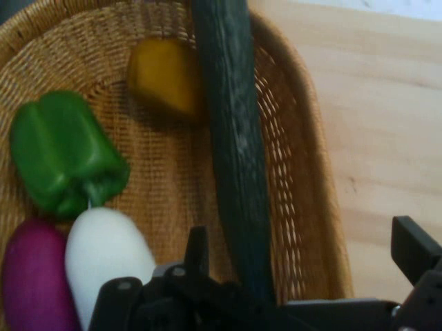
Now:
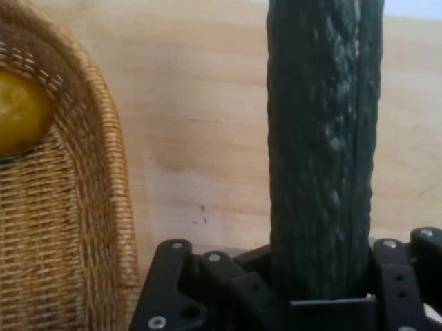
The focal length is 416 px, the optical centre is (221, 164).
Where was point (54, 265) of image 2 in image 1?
hidden
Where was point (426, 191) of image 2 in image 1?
out of view
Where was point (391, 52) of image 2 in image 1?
out of view
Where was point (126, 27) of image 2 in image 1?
[281, 29]
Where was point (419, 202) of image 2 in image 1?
out of view
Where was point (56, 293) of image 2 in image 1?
hidden
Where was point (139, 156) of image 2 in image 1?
hidden
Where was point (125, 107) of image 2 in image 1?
hidden
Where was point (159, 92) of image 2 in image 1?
hidden
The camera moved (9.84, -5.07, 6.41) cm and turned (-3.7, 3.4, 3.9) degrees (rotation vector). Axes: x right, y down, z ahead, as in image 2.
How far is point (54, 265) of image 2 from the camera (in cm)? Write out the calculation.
In image 1: hidden, so can't triangulate
Estimated depth ≈ 27.1 cm
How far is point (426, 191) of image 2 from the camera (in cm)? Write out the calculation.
In image 1: out of view, so can't triangulate
Estimated depth ≈ 30.6 cm
